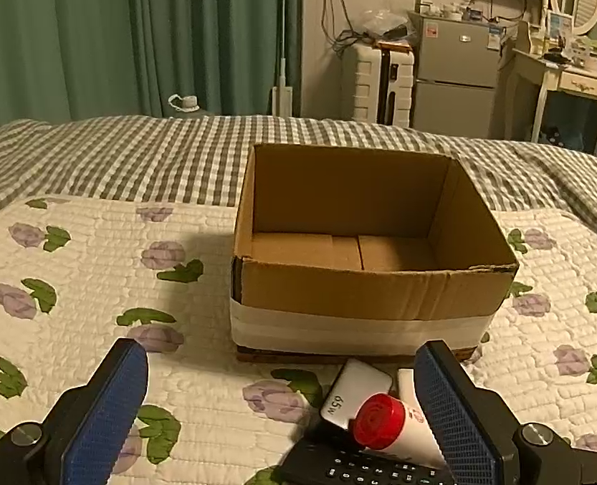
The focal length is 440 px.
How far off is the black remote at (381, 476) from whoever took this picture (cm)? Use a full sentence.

From the lens, the black remote at (381, 476) is about 24.7 cm away.

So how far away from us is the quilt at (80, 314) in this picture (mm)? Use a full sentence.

Looking through the camera, the quilt at (80, 314) is about 366 mm away.

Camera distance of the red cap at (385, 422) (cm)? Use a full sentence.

From the viewpoint of this photo, the red cap at (385, 422) is 25.1 cm away.

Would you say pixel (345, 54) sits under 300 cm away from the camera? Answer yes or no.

Yes.

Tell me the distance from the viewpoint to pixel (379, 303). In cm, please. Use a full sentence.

The distance from the camera to pixel (379, 303) is 30.9 cm.

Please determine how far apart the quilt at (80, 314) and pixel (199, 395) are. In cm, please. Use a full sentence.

The segment joining the quilt at (80, 314) and pixel (199, 395) has a length of 14.6 cm.

